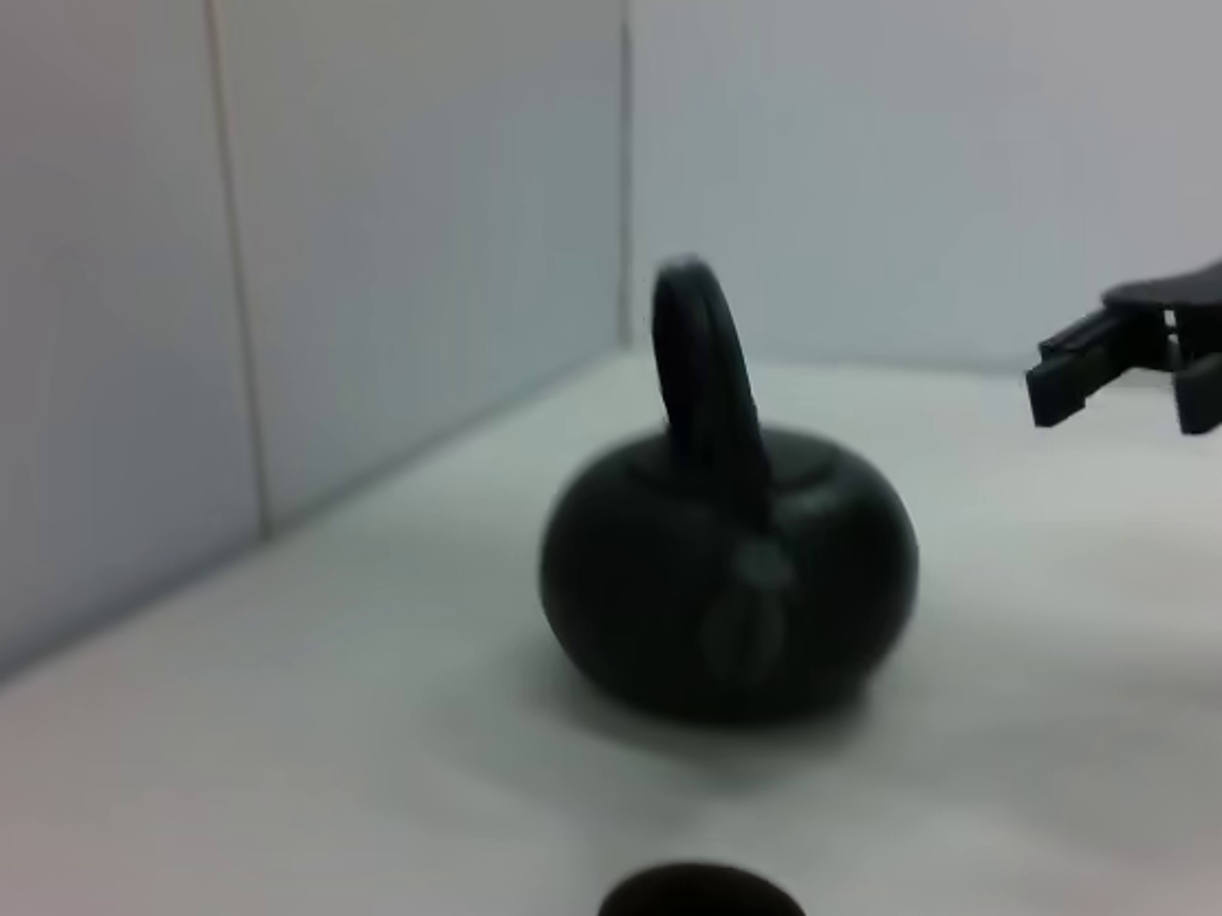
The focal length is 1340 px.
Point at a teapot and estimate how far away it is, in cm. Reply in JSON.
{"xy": [729, 560], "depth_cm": 41.0}
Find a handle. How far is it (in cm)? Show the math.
Pixel: (716, 434)
Edges: (675, 262), (733, 511)
Span in the image = sqrt((733 - 675)**2 + (511 - 262)**2) = 256 px
Physical span ~ 8.2 cm
Depth = focal length * physical span / span in the image = 1340 * 8.2 / 256 = 42.9 cm
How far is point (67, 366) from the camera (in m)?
0.52
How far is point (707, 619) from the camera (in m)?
0.41
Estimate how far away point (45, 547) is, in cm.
52.2
